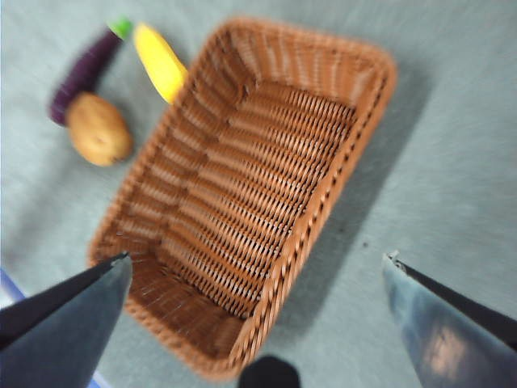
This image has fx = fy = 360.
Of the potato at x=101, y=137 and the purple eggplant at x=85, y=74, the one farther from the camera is the purple eggplant.
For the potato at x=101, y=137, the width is 6 cm.
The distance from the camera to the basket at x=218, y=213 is 36 cm.
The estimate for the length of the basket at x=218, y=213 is 27 cm.
